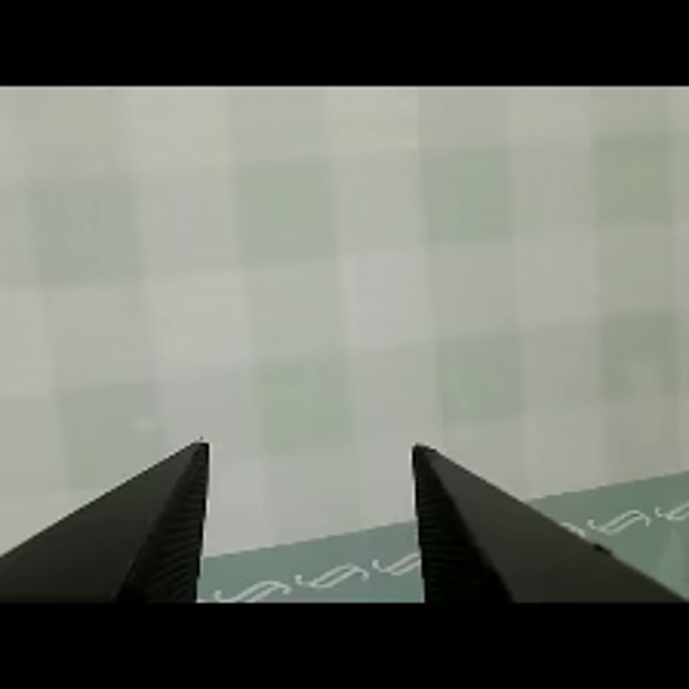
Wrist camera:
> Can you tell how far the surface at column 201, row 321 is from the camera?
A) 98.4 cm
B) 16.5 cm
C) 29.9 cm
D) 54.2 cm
C)
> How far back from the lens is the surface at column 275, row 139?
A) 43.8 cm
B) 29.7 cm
B)
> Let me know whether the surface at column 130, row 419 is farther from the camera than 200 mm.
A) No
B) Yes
B)
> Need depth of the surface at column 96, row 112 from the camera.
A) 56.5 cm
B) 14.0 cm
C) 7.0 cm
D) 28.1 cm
D)
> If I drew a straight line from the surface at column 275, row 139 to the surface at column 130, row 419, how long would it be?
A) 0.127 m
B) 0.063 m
A)
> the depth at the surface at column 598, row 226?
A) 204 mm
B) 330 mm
B)
